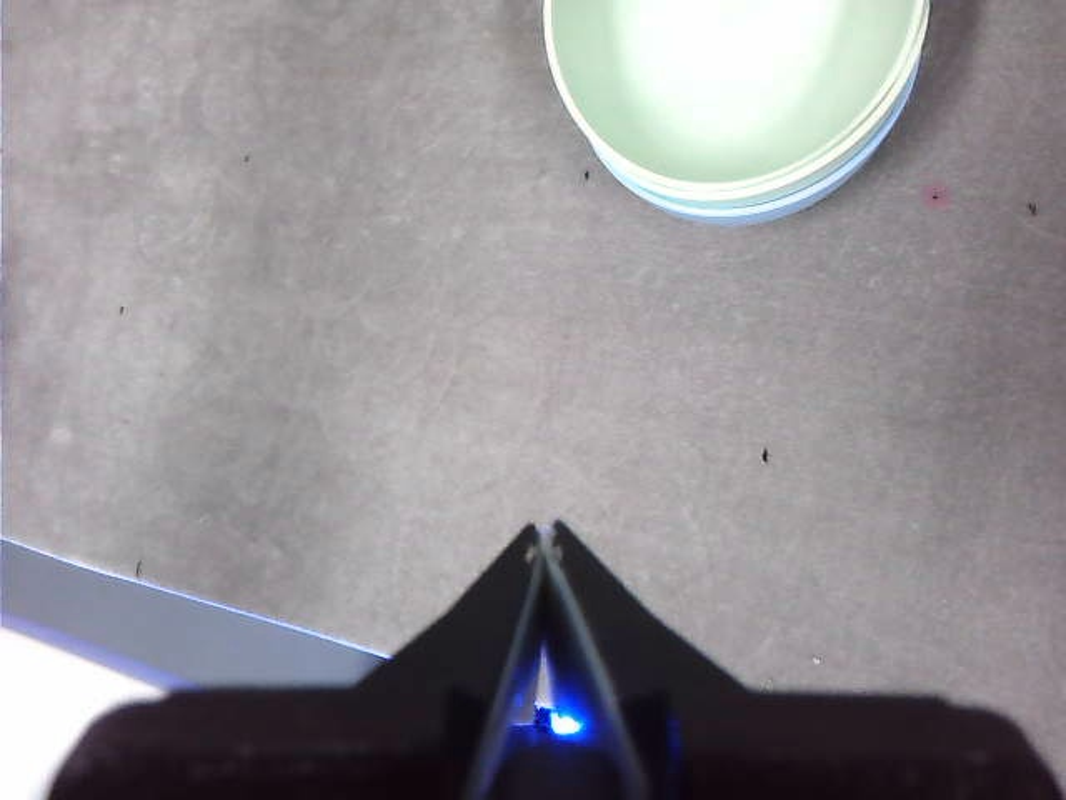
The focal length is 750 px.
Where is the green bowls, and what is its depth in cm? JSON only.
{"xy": [733, 82], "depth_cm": 35.3}
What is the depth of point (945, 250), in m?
0.322
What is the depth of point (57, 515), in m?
0.454
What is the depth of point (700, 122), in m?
0.356
